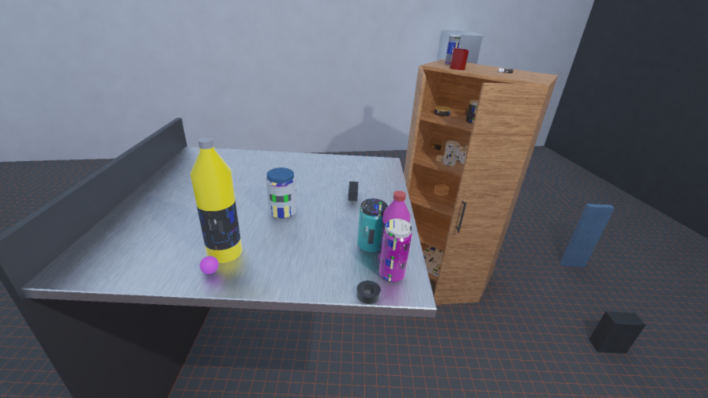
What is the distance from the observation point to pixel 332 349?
169.9 cm

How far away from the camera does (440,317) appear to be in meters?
1.908

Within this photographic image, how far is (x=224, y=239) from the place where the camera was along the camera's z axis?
847 millimetres

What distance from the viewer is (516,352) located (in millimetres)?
1738

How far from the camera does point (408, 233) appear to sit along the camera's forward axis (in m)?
0.785

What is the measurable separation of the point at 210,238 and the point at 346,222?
395 millimetres

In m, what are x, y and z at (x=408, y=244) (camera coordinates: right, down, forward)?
(0.124, 0.104, 0.798)

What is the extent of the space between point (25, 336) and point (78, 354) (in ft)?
3.673

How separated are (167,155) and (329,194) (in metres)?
0.679

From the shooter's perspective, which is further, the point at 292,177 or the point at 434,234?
the point at 434,234

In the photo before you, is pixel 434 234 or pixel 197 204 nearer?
pixel 197 204

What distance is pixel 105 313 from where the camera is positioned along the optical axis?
1.050 metres

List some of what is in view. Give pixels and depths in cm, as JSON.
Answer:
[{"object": "jar", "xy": [395, 249], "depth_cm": 79.5}]

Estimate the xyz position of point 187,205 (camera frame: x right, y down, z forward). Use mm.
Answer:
(-525, 21, 1099)

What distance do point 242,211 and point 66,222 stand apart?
435 mm

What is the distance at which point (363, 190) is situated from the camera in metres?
1.244

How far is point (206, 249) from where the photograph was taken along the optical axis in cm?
87.1

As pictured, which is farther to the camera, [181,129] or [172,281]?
[181,129]
